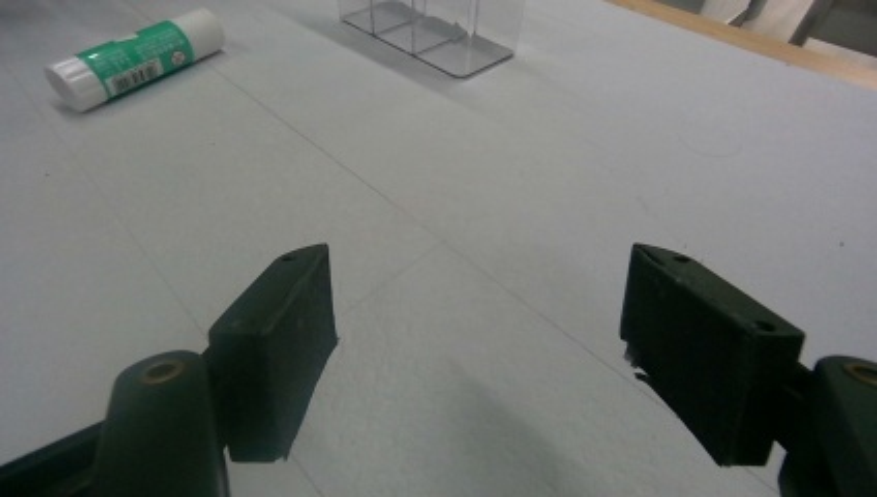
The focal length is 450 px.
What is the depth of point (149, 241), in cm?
18.2
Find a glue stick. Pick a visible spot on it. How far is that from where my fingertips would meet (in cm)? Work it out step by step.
Where the fingertips would meet: at (472, 282), depth: about 11.2 cm
Glue stick: at (127, 63), depth: about 24.2 cm
Forward = object depth - fingertip depth = 24.2 - 11.2 = 13.0 cm
Right of the fingertips: about -17.8 cm
Down from the fingertips: about -11.0 cm
Total distance = sqrt(forward^2 + right^2 + down^2) = sqrt(13.0^2 + (-17.8)^2 + (-11.0)^2) = 24.6 cm
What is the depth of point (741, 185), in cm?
22.6
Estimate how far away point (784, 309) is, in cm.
17.5
